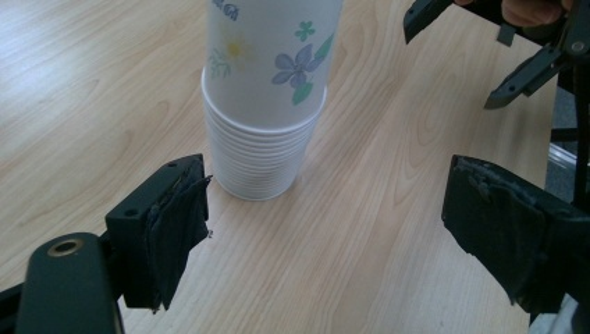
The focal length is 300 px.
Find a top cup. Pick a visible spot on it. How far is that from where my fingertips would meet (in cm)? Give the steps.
Where the fingertips would meet: pixel (322, 172), depth ≈ 11.2 cm
Top cup: pixel (272, 38), depth ≈ 11.7 cm
Ahead = object depth - fingertip depth = 11.7 - 11.2 = 0.5 cm
Right of the fingertips ≈ -1.9 cm
Down from the fingertips ≈ -5.2 cm
Distance = √(ahead² + right² + down²) = √(0.5² + (-1.9)² + (-5.2)²) = 5.6 cm
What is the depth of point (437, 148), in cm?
30.0
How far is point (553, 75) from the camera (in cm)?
17.3
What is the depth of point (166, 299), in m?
0.073
